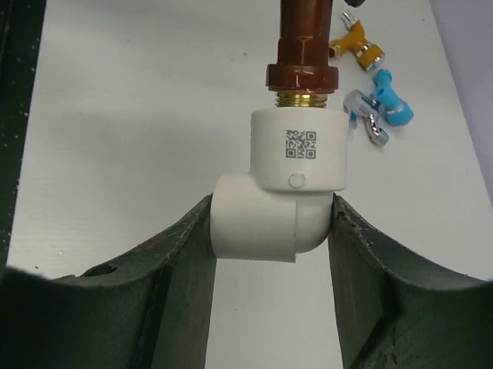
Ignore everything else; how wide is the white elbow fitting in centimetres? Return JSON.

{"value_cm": 4.6}

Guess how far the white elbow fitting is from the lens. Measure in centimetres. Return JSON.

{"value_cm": 12.0}

